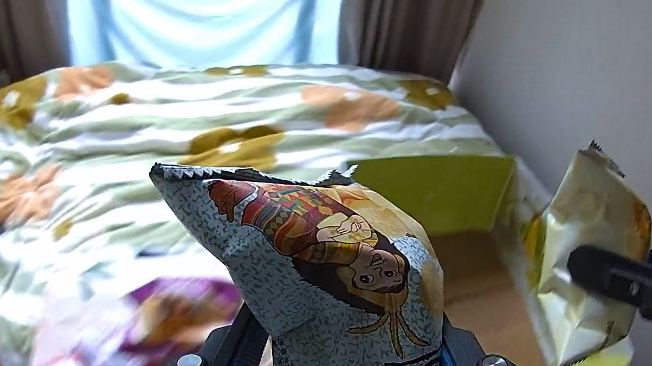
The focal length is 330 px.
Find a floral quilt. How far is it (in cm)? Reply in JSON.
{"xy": [181, 123], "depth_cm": 88.3}
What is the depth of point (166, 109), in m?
0.915
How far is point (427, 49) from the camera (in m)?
1.350
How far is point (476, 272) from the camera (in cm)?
43.8
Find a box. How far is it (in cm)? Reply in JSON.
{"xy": [441, 193], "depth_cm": 44.0}
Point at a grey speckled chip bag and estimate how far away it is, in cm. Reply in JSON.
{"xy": [344, 318], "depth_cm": 9.0}
